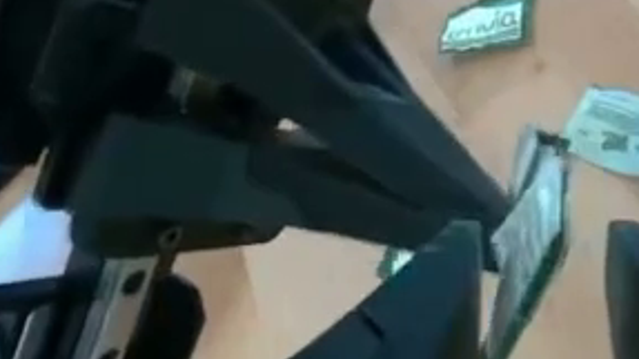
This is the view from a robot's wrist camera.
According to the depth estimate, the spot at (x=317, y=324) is fourteen inches from the camera.
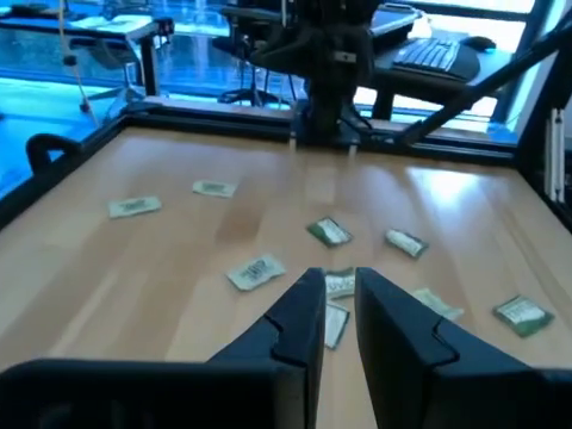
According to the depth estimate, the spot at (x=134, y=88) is one hundred eighteen inches from the camera.
